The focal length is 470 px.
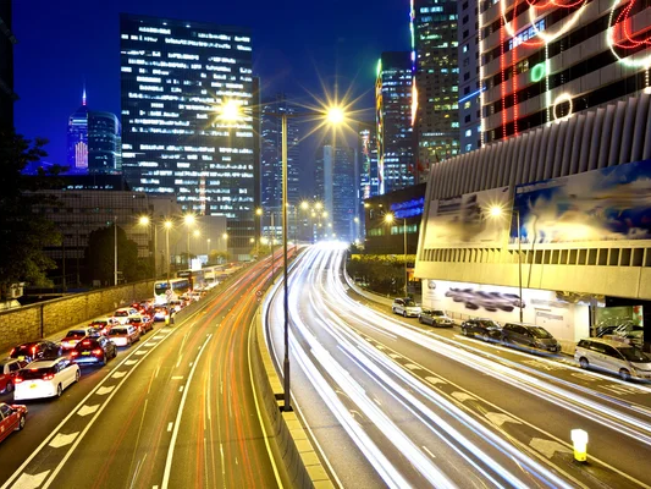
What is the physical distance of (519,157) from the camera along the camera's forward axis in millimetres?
41449

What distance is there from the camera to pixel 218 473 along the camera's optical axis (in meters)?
13.6

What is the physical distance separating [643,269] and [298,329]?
1049 inches

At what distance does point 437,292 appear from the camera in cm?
5248

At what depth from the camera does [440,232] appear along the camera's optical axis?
170 ft

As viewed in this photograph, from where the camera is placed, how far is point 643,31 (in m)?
38.6

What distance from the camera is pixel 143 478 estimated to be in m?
13.2

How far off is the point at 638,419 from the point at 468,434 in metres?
6.82

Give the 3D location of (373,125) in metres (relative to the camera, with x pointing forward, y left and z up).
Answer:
(17.24, -1.75, 4.35)

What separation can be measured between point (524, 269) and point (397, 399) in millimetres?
23218

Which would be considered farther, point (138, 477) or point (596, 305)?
point (596, 305)

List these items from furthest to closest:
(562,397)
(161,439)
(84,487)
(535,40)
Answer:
(535,40)
(562,397)
(161,439)
(84,487)

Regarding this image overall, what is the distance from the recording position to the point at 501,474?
12842 millimetres

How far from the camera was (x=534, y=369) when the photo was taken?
86.2ft

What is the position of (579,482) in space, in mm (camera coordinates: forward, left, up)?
(12330, -6670, -6236)

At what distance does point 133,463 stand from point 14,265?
31253 millimetres

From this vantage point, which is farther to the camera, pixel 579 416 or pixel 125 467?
pixel 579 416

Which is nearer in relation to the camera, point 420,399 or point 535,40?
point 420,399

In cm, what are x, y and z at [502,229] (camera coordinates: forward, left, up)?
(4230, -1594, 137)

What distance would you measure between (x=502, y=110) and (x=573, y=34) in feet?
39.9

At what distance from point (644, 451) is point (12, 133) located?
4604cm

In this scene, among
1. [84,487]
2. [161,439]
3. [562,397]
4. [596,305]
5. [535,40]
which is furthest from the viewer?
[535,40]

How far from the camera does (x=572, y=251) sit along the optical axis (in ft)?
114
